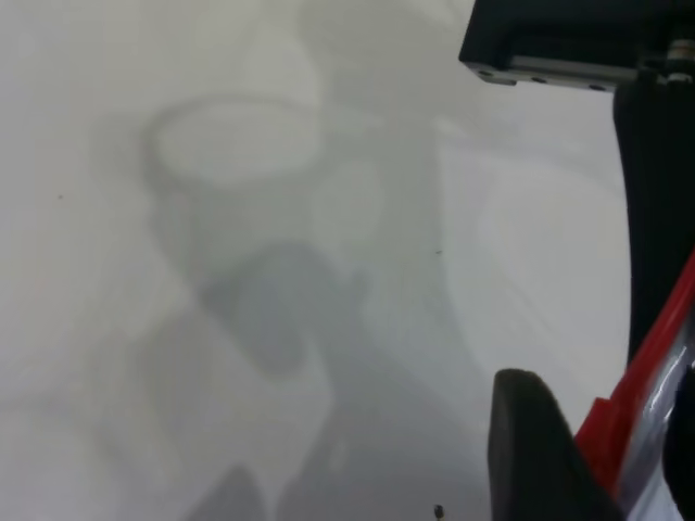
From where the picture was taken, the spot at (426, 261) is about 32 cm away.
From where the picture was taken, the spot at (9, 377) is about 22 cm away.
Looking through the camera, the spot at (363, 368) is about 28 cm away.
